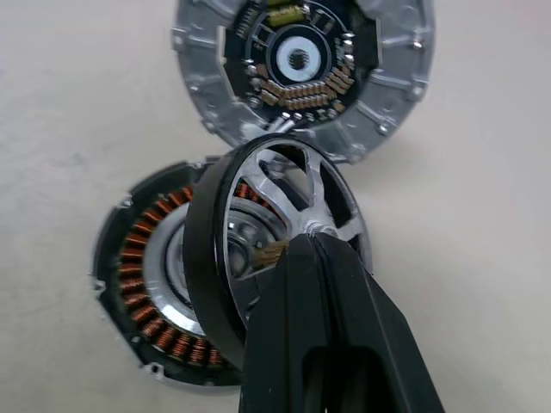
Q1. From this vantage point, how far off is the lid located at (301, 64)?
A1. approx. 128 mm

Q2. Estimate the true distance between the lid located at (301, 64) and the spoked rotor located at (259, 245).
A2. approx. 70 mm

Q3. The spoked rotor located at (259, 245) is how far from the camera?
A3. approx. 128 mm

Q4. Which object lies further away from the lens, pixel (328, 176) or pixel (147, 354)?
A4. pixel (328, 176)

Q5. Pixel (216, 183) and pixel (57, 382): how much farther off is the second one?
A5. approx. 24 mm

Q6. How far apart, point to point, are pixel (147, 354) and pixel (214, 313)?
A6. approx. 42 mm

Q7. Which is at a greater distance from the camera, pixel (417, 45) or pixel (294, 120)?
A7. pixel (294, 120)

